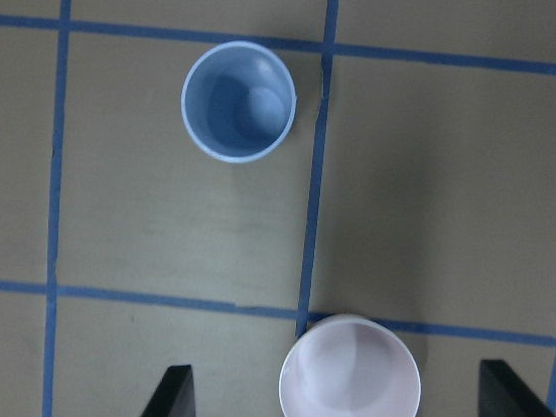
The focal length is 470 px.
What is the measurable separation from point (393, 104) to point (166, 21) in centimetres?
21.4

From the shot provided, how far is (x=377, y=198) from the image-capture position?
16.75 inches

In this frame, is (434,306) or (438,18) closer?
(438,18)

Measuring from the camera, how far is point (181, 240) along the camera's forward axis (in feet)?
1.47

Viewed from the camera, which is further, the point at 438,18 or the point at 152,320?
the point at 152,320

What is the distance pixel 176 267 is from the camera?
1.490ft

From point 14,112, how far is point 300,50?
0.27 meters

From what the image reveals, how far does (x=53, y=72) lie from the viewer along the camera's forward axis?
0.43 metres

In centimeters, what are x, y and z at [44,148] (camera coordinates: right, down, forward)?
(-21.6, -5.6, 44.7)

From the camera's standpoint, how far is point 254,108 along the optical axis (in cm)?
42.7

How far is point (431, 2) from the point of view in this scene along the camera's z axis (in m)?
0.40

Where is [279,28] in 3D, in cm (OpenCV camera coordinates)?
(0.1, -15.8, 41.3)

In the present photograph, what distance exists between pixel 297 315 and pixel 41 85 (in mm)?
317

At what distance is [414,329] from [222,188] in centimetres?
22.5

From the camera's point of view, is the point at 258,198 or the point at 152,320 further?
the point at 152,320

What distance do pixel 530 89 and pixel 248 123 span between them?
0.819ft

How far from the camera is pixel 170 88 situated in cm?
42.7

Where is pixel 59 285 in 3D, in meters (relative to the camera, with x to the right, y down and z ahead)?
(-0.211, 0.075, 0.469)

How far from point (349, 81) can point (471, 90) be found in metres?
0.11

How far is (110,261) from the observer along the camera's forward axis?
45.9 centimetres

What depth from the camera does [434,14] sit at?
398 millimetres
